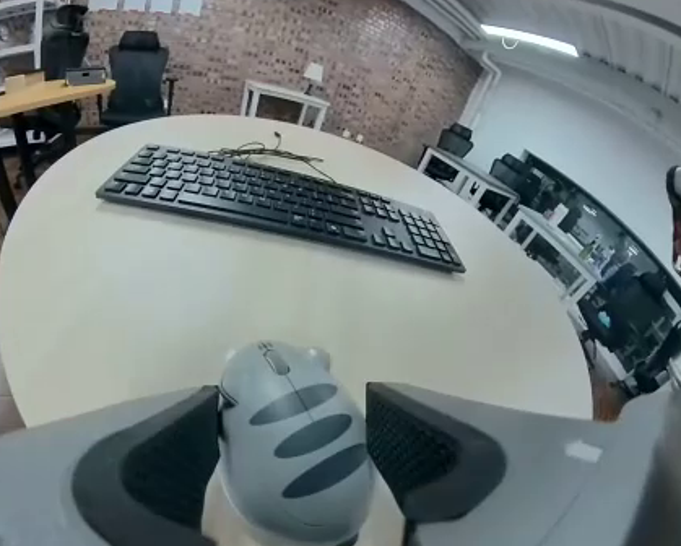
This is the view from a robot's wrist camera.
| the round table at (140,298) distance from viewpoint | 0.131 metres |
| the spot at (431,309) distance from viewpoint | 0.248 metres |
| the spot at (486,298) camera range | 0.322 metres |
| deeper object, the spot at (382,54) vs the spot at (481,203) | The spot at (481,203) |
| lens-to-spot at (260,290) distance | 0.181 metres |
